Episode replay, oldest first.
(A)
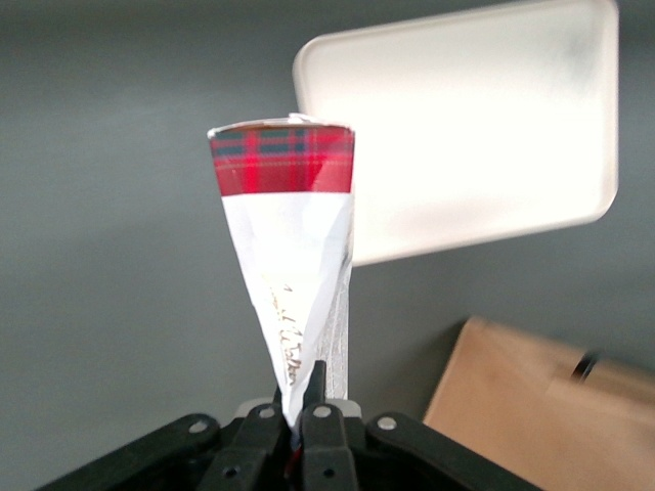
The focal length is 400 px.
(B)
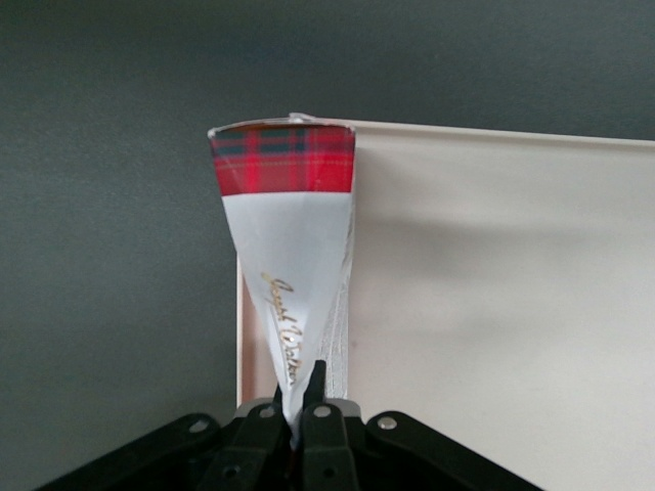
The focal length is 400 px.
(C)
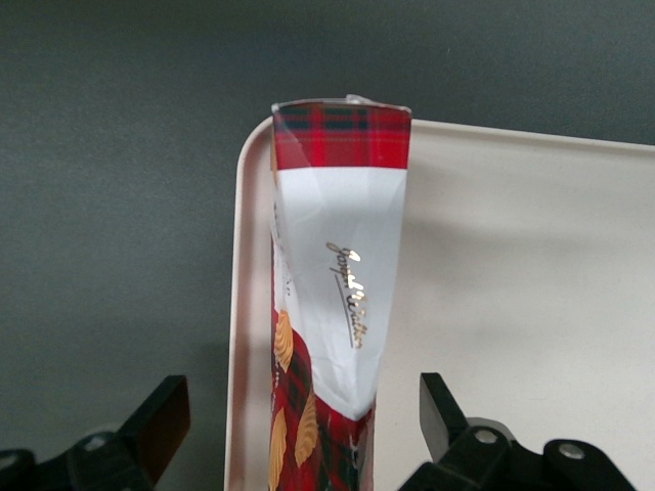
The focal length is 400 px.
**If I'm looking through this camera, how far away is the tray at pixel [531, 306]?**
Roughly 0.25 m.

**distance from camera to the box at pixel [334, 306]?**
It's roughly 0.11 m from the lens.

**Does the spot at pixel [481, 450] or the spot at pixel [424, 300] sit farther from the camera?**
That's the spot at pixel [424, 300].

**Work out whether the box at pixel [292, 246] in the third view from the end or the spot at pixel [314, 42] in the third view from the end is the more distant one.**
The spot at pixel [314, 42] in the third view from the end is farther.

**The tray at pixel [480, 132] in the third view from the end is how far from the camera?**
0.49 m.

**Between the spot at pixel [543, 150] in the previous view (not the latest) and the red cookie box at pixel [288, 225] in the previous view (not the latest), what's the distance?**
I'd say 0.19 m.

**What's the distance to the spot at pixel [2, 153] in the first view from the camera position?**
Maybe 0.46 m.

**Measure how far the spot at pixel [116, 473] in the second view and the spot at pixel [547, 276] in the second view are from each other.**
0.25 m or so.

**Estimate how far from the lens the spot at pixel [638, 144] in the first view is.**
The camera is 0.51 m from the spot at pixel [638, 144] in the first view.

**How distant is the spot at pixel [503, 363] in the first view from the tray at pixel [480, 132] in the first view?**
About 0.28 m.

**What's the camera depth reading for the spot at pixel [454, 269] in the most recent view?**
Roughly 0.24 m.

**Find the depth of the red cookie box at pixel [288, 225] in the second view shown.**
The depth is 0.13 m.

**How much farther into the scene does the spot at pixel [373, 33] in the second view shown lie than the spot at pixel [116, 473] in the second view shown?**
It's 0.13 m deeper.

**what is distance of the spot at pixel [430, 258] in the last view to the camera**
Close to 0.24 m.

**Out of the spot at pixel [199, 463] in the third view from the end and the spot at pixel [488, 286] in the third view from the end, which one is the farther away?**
The spot at pixel [488, 286] in the third view from the end is further.

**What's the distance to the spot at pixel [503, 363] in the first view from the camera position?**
Roughly 0.44 m.

